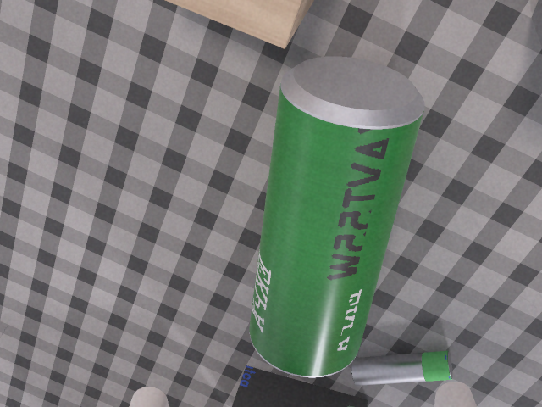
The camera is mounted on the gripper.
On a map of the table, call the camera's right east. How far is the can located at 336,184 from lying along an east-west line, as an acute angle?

84 deg.

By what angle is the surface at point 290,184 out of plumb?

55 deg.

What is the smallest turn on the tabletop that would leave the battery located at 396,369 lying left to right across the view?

19 deg.

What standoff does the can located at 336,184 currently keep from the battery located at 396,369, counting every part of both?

3 cm.

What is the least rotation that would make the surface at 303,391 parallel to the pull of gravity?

0 deg.

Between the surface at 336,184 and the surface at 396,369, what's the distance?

14 cm.

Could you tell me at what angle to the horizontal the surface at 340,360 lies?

44 deg.

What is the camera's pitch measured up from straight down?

36 deg.

